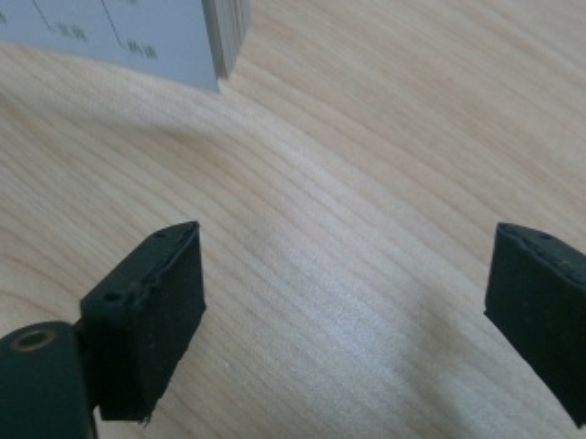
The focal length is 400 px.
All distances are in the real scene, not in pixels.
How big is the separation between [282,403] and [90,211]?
86mm

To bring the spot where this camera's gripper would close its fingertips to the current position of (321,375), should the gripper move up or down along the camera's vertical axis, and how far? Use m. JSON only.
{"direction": "down", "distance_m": 0.038}

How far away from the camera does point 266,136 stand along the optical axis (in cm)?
14.5

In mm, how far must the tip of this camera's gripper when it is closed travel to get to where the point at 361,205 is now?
27

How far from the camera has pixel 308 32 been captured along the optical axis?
0.545 ft

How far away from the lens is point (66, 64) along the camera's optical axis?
158mm

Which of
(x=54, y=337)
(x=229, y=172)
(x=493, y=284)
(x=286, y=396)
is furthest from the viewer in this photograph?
(x=229, y=172)

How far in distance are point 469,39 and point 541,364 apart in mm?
141

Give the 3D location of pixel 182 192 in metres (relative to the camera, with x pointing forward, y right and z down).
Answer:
(0.136, -0.037, -0.009)

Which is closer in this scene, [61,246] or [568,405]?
[568,405]

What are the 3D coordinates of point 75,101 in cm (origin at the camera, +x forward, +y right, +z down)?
(15.1, -8.1, -4.4)

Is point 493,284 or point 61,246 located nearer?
point 493,284

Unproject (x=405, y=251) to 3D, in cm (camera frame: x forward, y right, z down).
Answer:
(12.8, 3.7, 1.0)

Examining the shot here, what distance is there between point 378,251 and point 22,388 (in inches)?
3.89

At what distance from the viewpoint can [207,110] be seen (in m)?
0.150

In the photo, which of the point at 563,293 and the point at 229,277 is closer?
the point at 563,293

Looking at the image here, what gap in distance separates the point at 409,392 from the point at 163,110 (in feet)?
0.416

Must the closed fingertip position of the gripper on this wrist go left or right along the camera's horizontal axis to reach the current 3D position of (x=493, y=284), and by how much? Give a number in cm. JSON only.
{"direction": "right", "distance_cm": 3.3}

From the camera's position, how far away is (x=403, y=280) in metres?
0.124

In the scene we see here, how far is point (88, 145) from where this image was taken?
0.143 m

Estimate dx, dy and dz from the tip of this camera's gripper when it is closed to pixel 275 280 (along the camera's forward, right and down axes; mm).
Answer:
(13, -19, 13)

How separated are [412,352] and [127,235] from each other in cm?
9.6

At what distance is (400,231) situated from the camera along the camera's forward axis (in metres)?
0.131

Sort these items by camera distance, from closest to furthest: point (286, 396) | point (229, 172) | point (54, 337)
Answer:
point (54, 337)
point (286, 396)
point (229, 172)

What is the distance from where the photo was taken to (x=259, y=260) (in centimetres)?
12.7

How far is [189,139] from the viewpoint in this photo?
144 millimetres

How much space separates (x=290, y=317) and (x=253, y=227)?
0.103 ft
